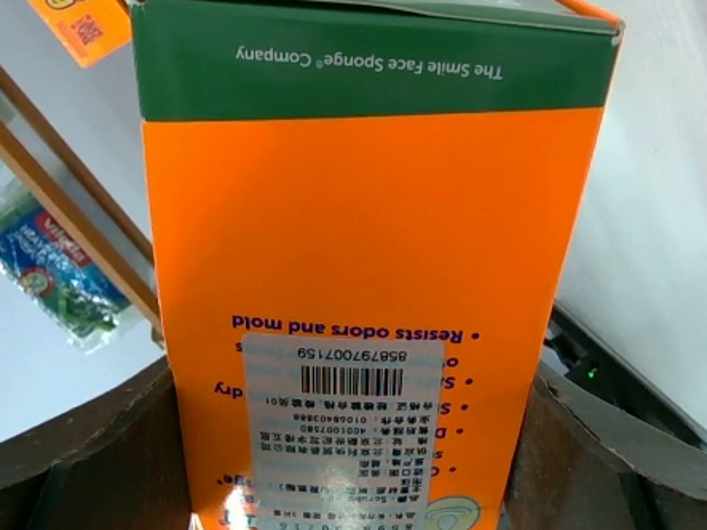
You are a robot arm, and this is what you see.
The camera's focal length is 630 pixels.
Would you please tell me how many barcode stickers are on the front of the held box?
There is one white barcode sticker on the front of the held box.
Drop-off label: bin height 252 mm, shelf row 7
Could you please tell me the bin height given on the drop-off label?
The bin height given on the label is 252 mm.
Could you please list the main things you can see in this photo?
Orange and green box, blue-green bag, wooden strips, gripper fingers
camera to the blue-green packs at x=50, y=278 longer than camera to the spot at pixel x=540, y=391? (yes/no)
Yes.
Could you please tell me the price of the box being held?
Sorry, I can't tell its price.
I want to know how far the spot at pixel x=621, y=511 is from the spot at pixel x=235, y=331. Say it as you would aloud.
Six centimetres.
